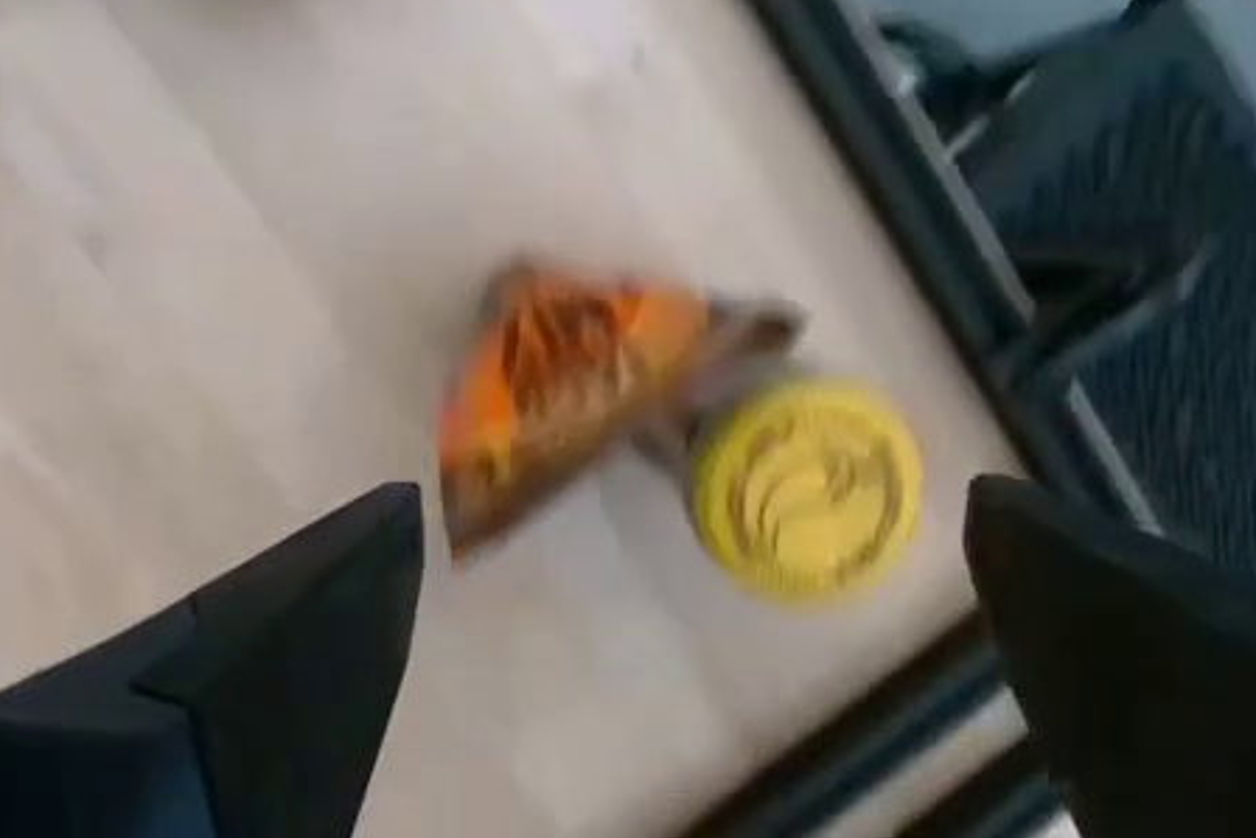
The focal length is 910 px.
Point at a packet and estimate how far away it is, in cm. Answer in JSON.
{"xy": [559, 385], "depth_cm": 20.9}
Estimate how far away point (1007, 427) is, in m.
0.310
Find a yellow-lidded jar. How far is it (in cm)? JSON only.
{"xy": [803, 489], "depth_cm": 18.8}
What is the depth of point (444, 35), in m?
0.269
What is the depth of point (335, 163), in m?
0.270
